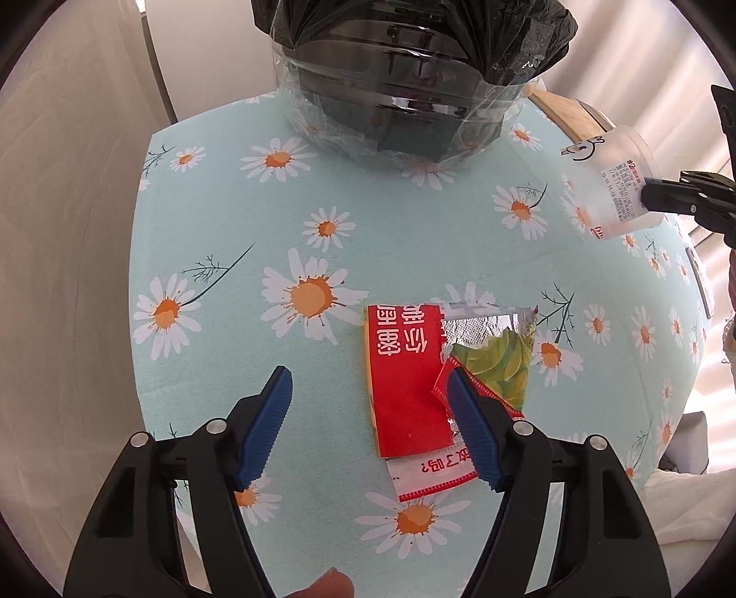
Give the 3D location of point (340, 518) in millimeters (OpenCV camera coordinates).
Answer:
(-16, 128, 128)

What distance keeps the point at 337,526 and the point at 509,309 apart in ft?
0.603

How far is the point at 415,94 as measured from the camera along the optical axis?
14.0cm

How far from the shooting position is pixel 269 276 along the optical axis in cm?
17.9

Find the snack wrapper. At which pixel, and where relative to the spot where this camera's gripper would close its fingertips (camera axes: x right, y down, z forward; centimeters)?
[406,391], offset (2.2, 1.6, 2.0)

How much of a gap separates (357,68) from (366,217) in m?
0.109

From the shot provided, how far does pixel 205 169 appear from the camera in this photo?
0.211 meters

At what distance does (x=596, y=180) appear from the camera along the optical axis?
0.938ft

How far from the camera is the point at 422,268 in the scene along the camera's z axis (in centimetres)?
19.3

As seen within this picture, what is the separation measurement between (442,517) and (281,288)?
180 mm

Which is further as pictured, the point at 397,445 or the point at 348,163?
the point at 348,163

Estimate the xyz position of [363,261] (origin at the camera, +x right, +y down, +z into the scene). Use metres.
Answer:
(-0.003, -0.025, 0.190)

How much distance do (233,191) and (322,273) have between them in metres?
0.110

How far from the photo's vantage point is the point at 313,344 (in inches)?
6.54

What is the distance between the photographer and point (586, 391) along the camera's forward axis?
0.560 ft

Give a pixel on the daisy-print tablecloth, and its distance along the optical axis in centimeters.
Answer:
[221,193], 20.2 centimeters

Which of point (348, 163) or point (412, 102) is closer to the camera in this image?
point (412, 102)

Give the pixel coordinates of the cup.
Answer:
(611,184)

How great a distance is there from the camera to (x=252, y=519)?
12.1 cm
